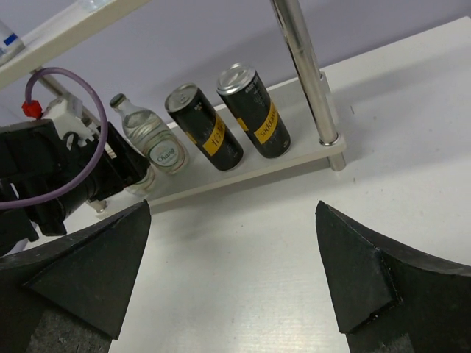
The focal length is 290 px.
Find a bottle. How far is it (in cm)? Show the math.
Location: (148, 132)
Opposite edges: (113, 97), (182, 167)
Size in the image = sqrt((182 - 113)^2 + (167 - 97)^2) = 98 px
Physical size: about 16.2 cm
Distance from the camera = focal length * physical size / size in the image = 290 * 16.2 / 98 = 47.9 cm
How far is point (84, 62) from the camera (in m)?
0.69
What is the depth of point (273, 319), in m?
0.37
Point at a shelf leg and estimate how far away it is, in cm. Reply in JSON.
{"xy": [322, 120], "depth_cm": 38.8}
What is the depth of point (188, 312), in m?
0.43
